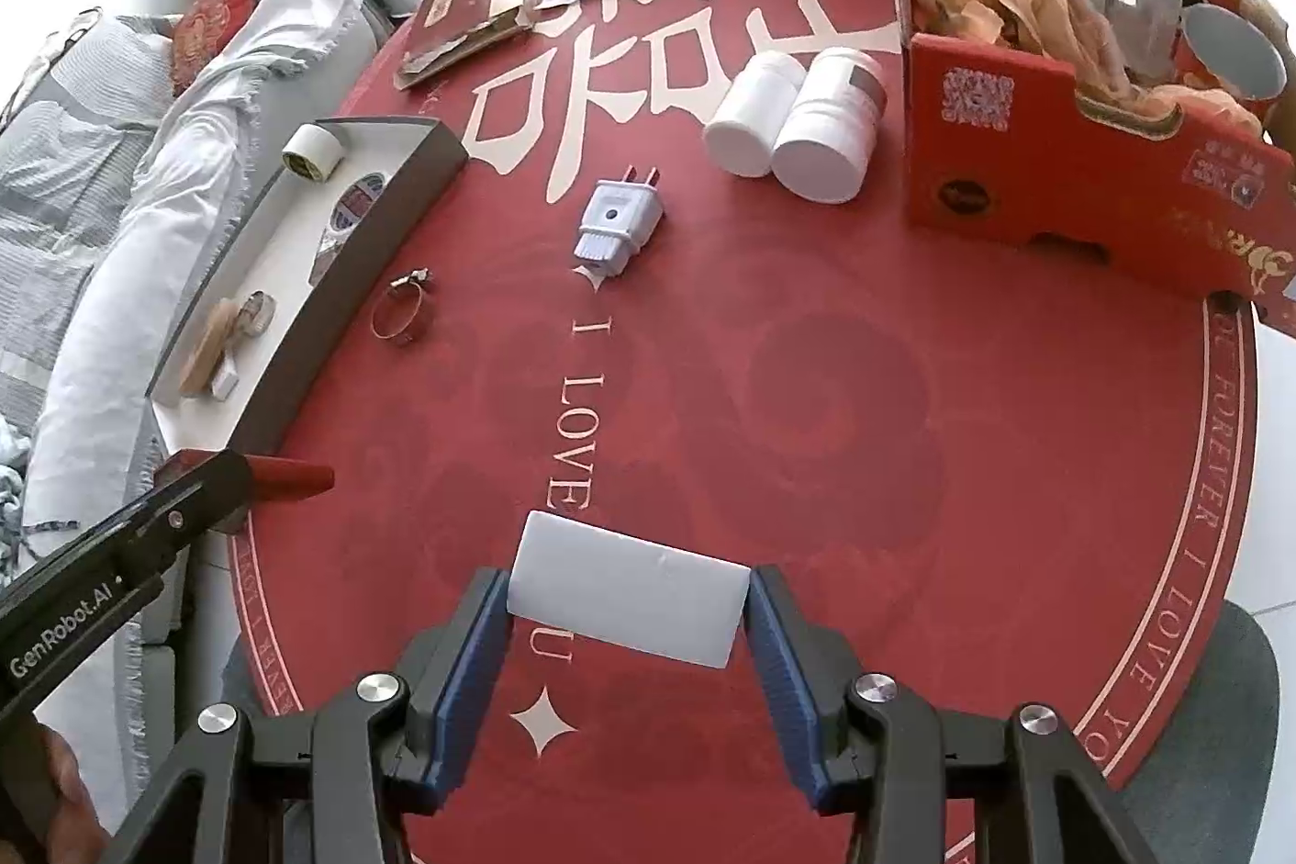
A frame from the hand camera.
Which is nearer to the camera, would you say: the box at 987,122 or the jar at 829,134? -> That would be the box.
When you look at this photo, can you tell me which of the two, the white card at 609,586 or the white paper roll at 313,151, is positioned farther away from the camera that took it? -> Looks like the white paper roll.
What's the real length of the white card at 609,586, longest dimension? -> 4.9 cm end to end.
